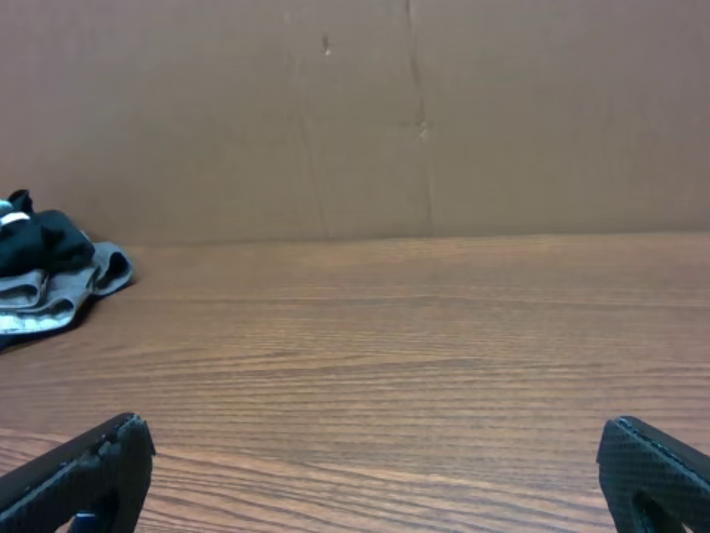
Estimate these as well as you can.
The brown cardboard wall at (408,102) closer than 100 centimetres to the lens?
yes
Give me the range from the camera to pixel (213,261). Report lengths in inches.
26.3 inches
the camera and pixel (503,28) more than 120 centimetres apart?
no
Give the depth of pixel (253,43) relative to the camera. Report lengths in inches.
22.7 inches
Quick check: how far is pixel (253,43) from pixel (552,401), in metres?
0.509 metres
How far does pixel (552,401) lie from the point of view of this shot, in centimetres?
34.2 centimetres
